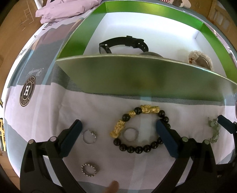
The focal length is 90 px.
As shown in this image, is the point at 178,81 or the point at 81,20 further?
the point at 81,20

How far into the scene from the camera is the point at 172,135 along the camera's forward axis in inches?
2.74

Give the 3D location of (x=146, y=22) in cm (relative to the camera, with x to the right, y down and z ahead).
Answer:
(7.4, -18.6, 17.6)

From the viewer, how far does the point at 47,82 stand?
0.142m

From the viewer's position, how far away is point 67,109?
119mm

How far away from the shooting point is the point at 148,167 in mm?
84

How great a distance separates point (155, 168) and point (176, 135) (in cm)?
5.9

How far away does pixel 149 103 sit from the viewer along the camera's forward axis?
115 mm

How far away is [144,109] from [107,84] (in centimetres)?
5.4

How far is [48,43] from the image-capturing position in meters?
0.203

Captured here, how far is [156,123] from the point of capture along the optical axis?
10.2 cm

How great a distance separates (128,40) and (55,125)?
0.184 m

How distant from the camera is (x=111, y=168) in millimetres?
88

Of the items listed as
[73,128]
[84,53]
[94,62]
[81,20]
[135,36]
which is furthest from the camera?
[81,20]

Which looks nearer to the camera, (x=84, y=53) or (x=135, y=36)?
(x=84, y=53)

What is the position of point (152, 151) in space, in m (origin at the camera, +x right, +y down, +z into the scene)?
(0.043, 0.072, 0.092)

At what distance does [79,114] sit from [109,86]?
0.191ft
